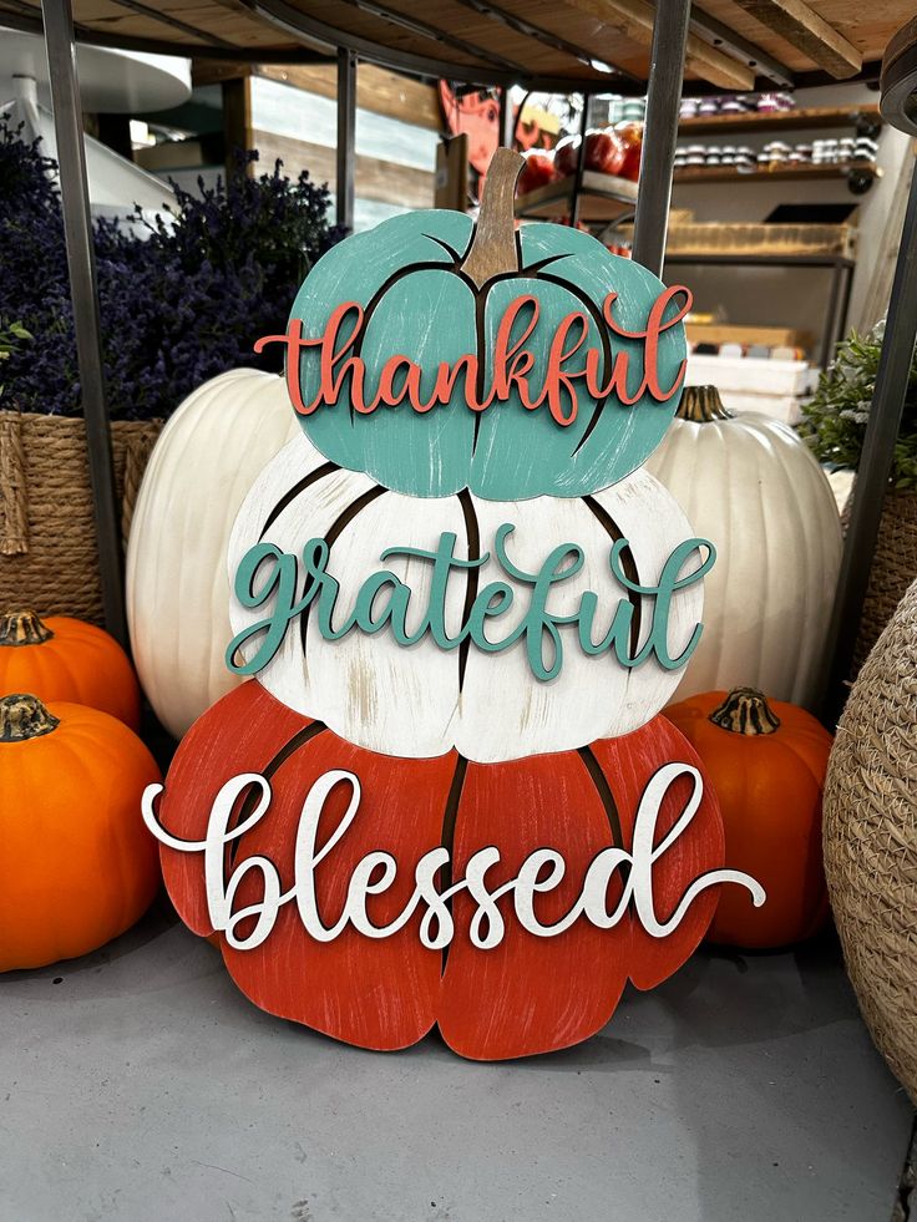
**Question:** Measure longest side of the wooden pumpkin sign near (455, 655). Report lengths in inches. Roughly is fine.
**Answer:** 24 in

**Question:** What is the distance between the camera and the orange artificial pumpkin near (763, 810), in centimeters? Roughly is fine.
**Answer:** 95 cm

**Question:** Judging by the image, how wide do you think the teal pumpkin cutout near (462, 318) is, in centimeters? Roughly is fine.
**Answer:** 26 cm

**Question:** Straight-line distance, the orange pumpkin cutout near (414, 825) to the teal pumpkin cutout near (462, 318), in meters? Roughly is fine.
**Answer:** 0.34 m

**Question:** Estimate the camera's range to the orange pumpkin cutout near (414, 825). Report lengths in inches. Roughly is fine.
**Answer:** 34 in

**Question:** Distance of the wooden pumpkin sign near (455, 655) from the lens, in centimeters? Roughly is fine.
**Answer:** 87 cm

